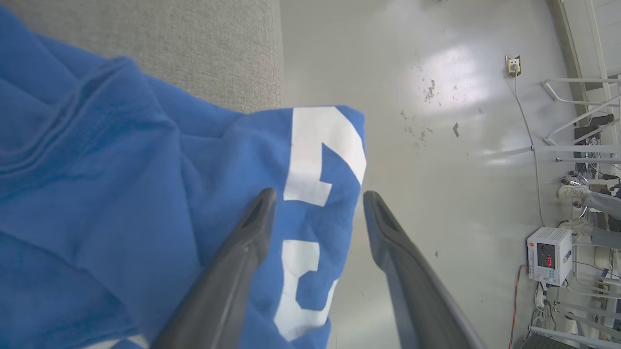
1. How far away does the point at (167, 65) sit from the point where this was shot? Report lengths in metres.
0.135
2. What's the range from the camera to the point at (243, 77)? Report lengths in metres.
0.164
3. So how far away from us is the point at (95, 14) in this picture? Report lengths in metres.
0.115
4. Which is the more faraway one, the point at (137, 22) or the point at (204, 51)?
point at (204, 51)
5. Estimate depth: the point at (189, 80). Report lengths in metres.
0.142
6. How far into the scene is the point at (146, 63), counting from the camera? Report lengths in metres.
0.129
